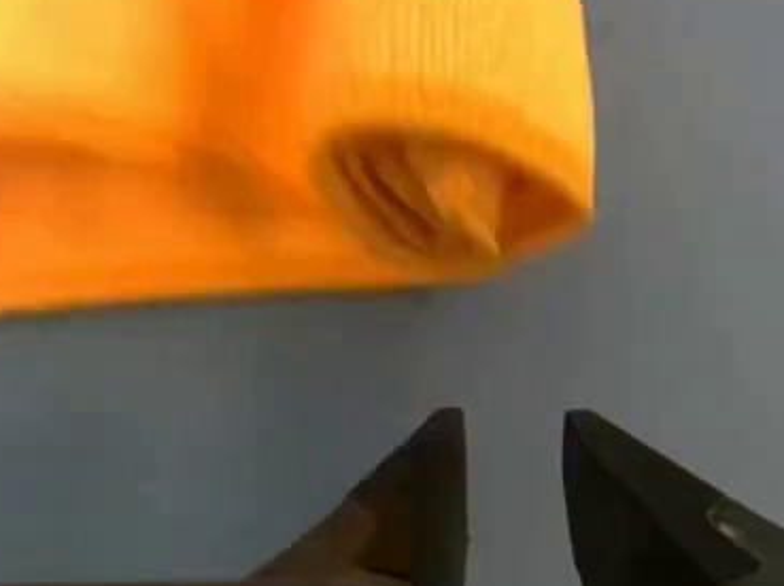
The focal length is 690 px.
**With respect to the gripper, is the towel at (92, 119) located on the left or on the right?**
left

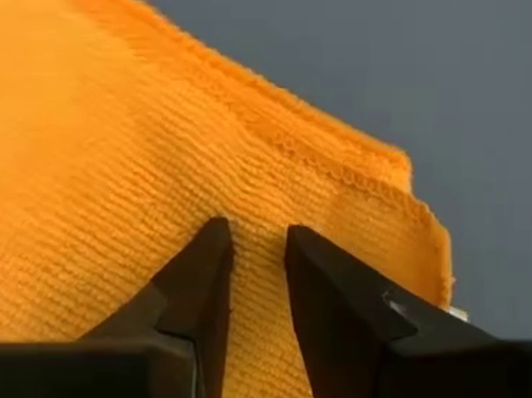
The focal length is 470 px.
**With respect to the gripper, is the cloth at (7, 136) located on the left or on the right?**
left

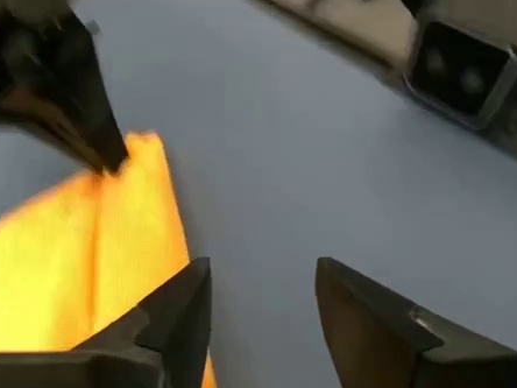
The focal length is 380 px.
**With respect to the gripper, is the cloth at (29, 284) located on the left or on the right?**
left

